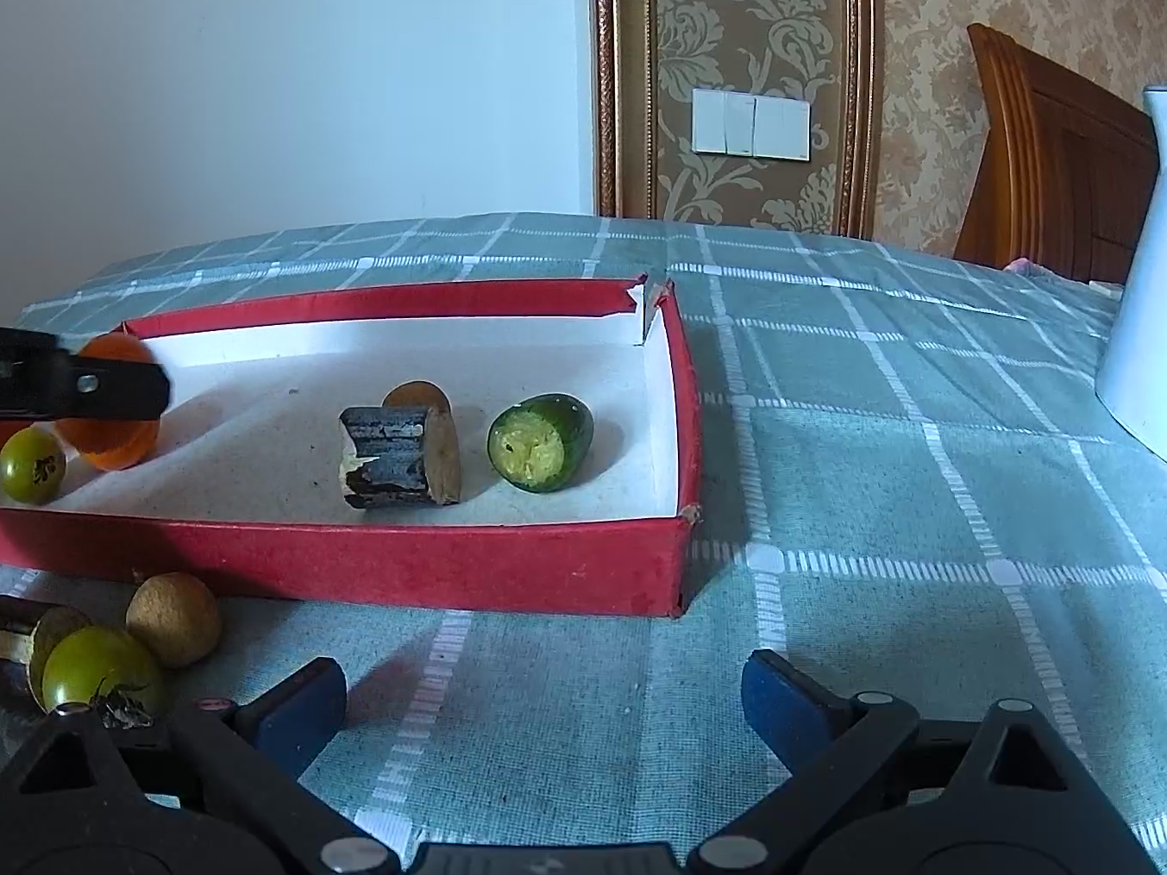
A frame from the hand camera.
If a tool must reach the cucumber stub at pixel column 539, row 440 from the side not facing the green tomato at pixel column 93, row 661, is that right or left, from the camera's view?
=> Right
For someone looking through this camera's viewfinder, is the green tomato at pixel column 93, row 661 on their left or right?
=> Left
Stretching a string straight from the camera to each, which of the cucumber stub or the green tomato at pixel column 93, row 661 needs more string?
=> The cucumber stub
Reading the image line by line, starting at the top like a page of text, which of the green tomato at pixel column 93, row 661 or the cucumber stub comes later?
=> The green tomato
